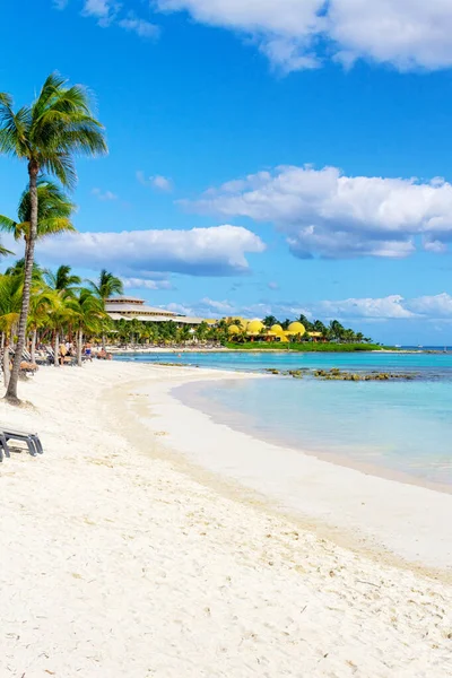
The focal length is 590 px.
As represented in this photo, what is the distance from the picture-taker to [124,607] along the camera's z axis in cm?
504

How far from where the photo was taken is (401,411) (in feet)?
89.2

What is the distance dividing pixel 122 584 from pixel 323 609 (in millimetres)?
1892

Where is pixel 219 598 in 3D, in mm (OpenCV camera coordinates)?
(-58, 2419, 5473)

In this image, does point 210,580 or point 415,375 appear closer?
point 210,580

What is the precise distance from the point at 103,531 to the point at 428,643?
3.68 m

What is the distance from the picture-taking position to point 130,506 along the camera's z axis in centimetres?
818

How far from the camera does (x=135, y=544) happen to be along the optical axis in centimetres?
660

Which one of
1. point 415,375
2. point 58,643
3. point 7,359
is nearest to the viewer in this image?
point 58,643

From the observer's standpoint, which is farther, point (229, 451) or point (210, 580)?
point (229, 451)

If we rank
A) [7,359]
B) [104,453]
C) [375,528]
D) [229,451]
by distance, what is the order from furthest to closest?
[7,359]
[229,451]
[104,453]
[375,528]

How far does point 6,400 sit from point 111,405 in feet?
26.2

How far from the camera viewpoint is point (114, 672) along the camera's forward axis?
411cm

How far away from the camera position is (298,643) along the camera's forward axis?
4801mm

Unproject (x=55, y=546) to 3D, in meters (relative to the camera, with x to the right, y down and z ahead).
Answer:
(-1.77, 2.16, 6.11)

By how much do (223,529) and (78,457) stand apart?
15.0ft

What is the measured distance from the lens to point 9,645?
13.9 ft

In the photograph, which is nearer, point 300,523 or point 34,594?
point 34,594

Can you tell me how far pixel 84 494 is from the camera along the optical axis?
8422 mm

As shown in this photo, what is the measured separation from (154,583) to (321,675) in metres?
1.88

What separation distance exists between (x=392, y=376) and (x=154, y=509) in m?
52.8

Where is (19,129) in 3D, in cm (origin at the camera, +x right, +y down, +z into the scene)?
(-573, -583, 1631)

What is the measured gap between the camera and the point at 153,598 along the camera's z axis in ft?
17.4
